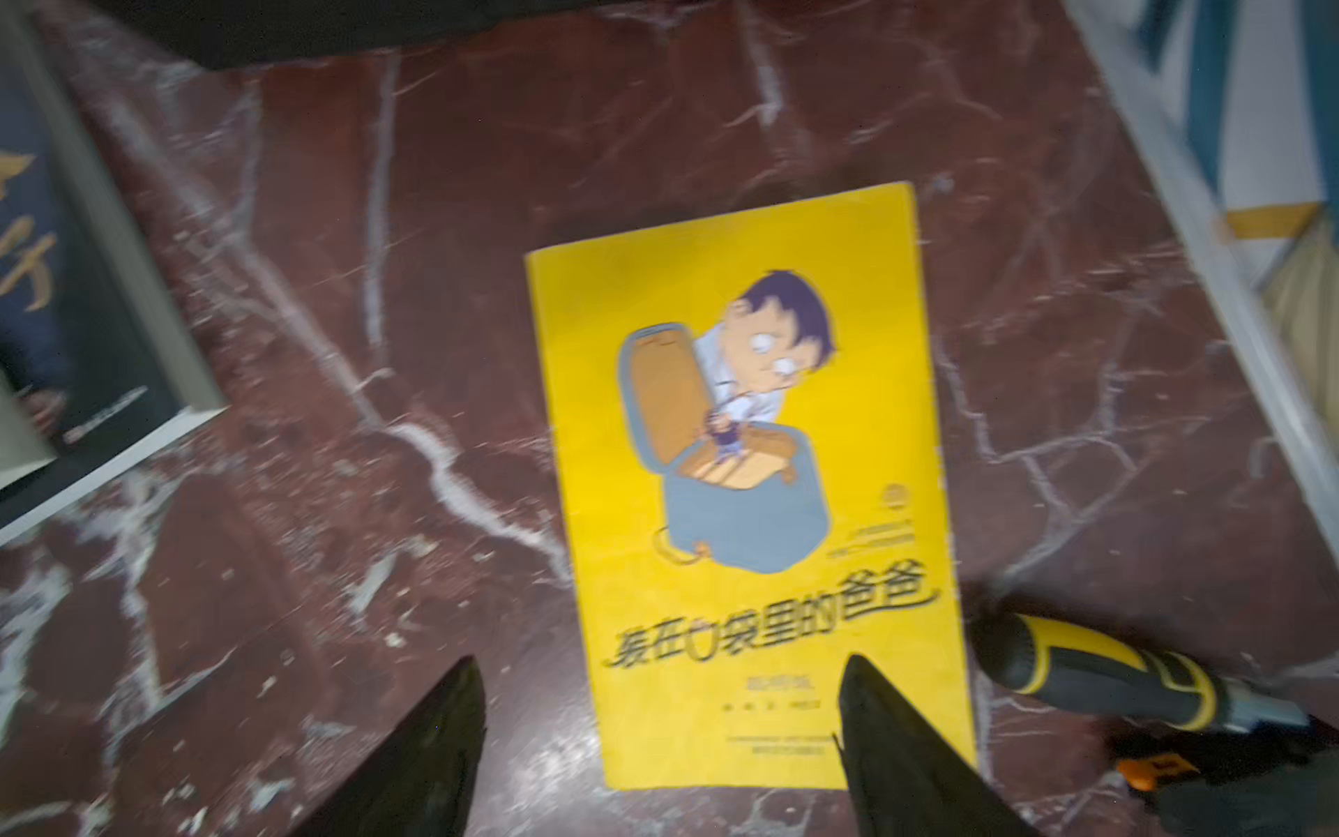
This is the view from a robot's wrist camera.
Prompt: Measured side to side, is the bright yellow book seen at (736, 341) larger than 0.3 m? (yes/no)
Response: No

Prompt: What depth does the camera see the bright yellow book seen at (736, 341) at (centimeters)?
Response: About 18.0 cm

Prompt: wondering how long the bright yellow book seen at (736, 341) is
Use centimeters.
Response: About 21.1 cm

